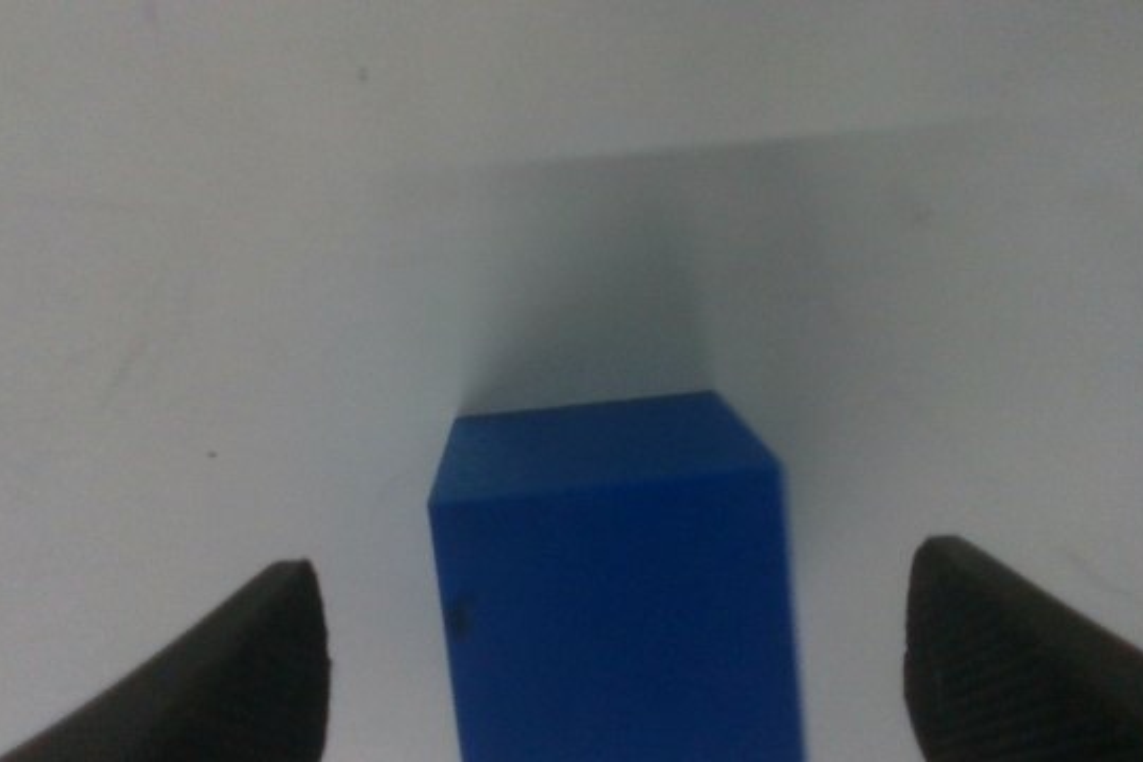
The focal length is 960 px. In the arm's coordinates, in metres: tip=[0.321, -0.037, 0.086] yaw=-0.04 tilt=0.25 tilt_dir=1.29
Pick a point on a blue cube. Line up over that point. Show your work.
Blue cube: at (614, 572)
Where the gripper would land: (625, 585)
Gap right in the image ~ -0.001 m
Gap up in the image ~ 0.002 m
Image right, in the arm's axes = (cos(yaw), sin(yaw)) = (cos(-0.04), sin(-0.04)) = (0.999, -0.040)
Image up, in the arm's axes = (-sin(yaw), cos(yaw)) = (0.040, 0.999)
Move = gap right * image right + gap up * image up = -0.001 * (0.999, -0.040) + 0.002 * (0.040, 0.999) = (-0.001, 0.002) m
Goal = tip + move = (0.321, -0.037) + (-0.001, 0.002) = (0.320, -0.035) m
Length of the move = sqrt((-0.001)**2 + 0.002**2) = 0.002 m
Already lined up (within 0.02 m)? 0.002 < 0.02, so yes
